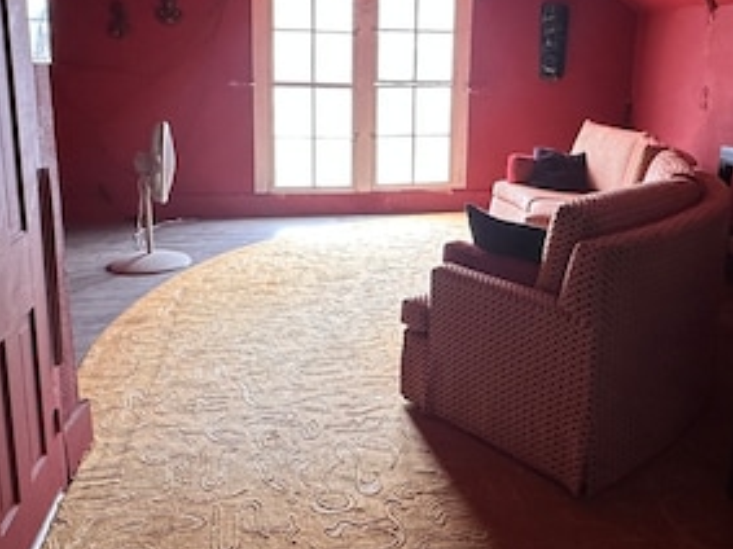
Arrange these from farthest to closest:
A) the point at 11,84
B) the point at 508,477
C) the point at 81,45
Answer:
the point at 81,45 > the point at 508,477 > the point at 11,84

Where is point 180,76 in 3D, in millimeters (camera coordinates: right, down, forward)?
(-1505, -1634, 6231)

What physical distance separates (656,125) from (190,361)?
458cm

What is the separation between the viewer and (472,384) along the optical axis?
2.87 meters

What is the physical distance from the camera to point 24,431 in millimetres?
2237

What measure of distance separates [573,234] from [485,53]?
14.6 feet

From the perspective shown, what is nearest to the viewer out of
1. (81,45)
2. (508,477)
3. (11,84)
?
(11,84)

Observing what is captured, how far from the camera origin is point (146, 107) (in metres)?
6.26

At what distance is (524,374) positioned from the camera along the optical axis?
104 inches

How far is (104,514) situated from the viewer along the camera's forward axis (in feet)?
8.29

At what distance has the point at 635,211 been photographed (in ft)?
8.41

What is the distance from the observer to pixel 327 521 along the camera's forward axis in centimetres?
246

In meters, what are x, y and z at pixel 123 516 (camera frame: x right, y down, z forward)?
(-0.76, 0.76, 2.51)

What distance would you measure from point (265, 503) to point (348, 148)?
457 centimetres

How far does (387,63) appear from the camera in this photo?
6.47m

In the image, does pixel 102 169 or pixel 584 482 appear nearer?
pixel 584 482

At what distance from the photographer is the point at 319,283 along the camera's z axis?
481cm

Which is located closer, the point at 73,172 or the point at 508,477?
the point at 508,477

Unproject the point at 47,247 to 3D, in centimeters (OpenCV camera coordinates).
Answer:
(-101, -10, 251)

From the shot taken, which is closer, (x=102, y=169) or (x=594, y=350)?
(x=594, y=350)

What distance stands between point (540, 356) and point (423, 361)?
64 cm

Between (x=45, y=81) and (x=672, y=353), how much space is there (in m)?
2.35

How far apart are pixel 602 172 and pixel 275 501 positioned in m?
3.70
